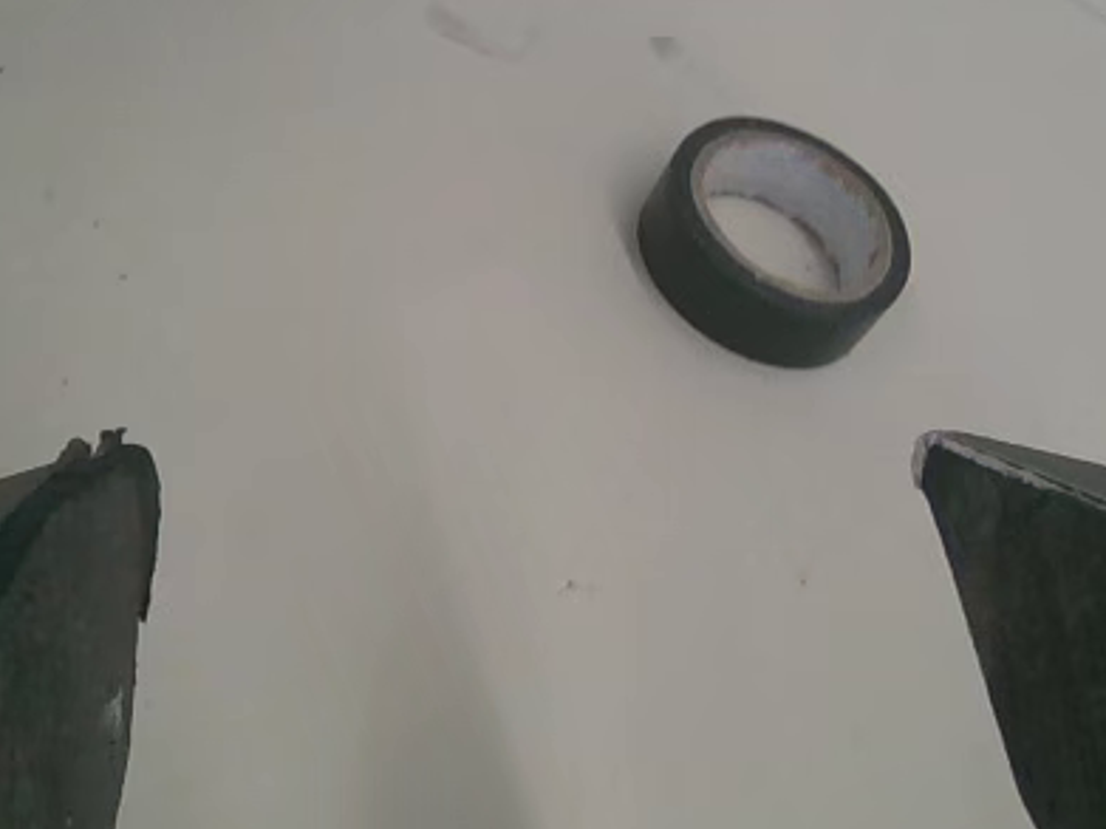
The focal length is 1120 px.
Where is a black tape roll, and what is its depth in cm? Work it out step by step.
Location: (784, 323)
Opposite edges: (666, 172), (880, 315)
Apparent span = √((880 − 666)² + (315 − 172)²) = 257 px
Physical span ≈ 4.6 cm
Distance from the camera = focal length × physical span / apparent span = 1120 × 4.6 / 257 = 20.0 cm
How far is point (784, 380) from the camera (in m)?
0.193
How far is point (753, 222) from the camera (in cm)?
21.4
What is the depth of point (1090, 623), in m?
0.074
